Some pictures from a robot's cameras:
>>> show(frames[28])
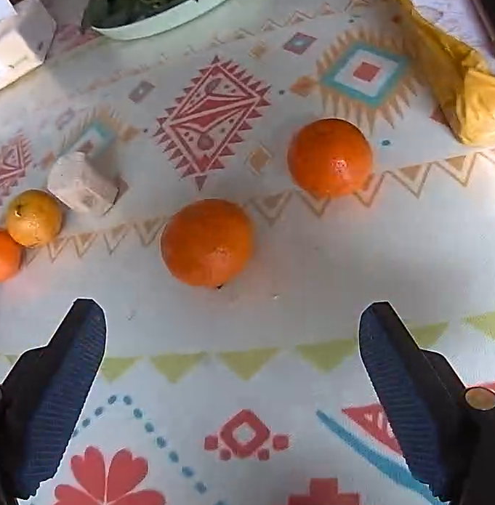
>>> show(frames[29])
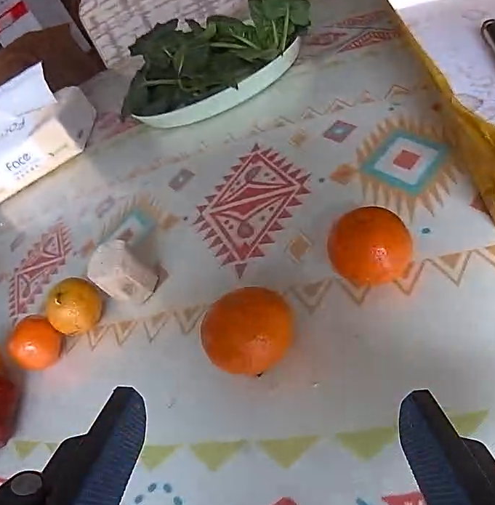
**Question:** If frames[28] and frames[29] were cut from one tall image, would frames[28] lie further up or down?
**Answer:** down

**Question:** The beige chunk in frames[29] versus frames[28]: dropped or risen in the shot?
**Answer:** dropped

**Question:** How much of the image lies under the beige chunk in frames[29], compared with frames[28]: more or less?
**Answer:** less

